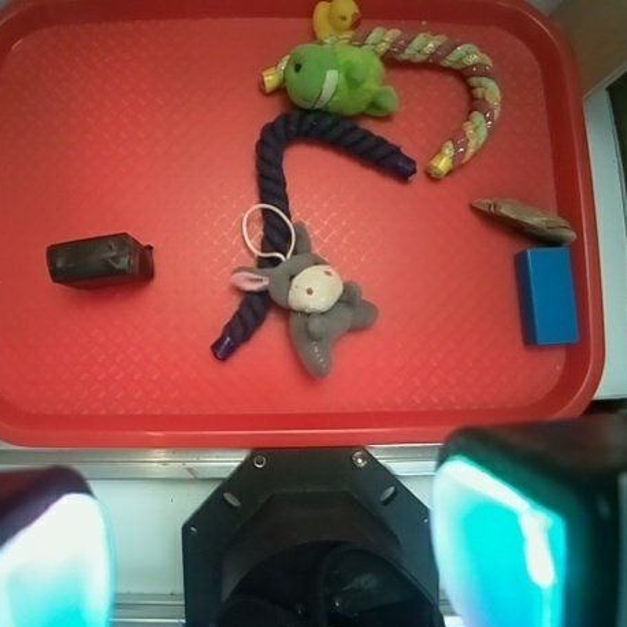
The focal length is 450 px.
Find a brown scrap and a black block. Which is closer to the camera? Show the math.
Brown scrap: pixel (523, 221), depth ≈ 28.1 cm
Black block: pixel (101, 262), depth ≈ 24.6 cm
Comparison: 24.6 < 28.1
Closer to the camera: black block
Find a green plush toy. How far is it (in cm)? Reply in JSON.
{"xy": [338, 75], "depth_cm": 25.4}
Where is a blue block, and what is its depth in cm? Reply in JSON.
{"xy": [546, 293], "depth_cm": 27.9}
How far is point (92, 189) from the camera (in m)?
0.289
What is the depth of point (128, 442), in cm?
26.7
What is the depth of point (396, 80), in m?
0.295
